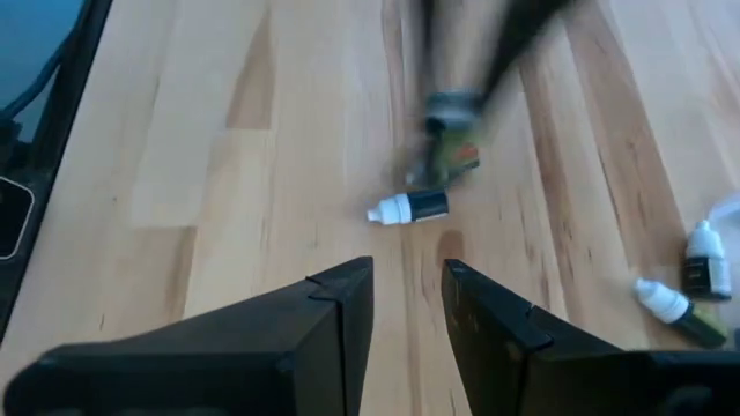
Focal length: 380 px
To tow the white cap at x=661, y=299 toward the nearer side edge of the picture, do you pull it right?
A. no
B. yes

B.

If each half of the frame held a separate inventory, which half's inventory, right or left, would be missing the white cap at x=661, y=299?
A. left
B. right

A.

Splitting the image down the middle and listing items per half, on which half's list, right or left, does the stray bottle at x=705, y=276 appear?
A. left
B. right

B.

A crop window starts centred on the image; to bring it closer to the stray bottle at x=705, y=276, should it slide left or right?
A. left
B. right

B.

